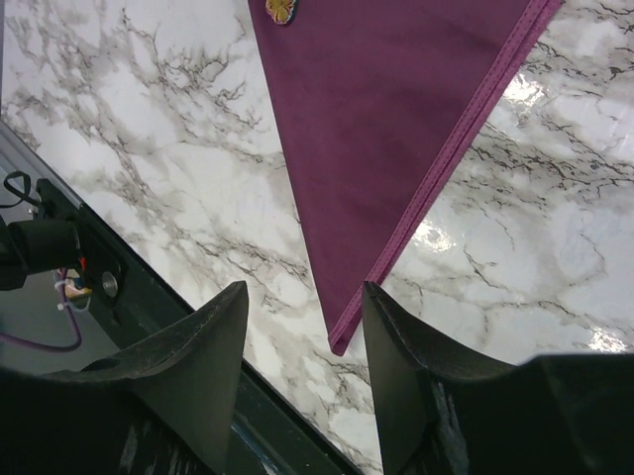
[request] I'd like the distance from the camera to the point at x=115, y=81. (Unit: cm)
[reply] Looks like 38.9 centimeters.
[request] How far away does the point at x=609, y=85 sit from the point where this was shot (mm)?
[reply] 183 millimeters, roughly.
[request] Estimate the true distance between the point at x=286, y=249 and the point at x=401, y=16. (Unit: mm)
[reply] Roughly 178 millimeters.
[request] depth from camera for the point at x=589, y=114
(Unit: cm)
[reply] The point at x=589, y=114 sits about 19.0 centimeters away.
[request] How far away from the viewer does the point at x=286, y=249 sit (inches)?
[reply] Somewhere near 12.1 inches.
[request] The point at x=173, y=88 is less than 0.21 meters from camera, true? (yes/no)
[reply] No.
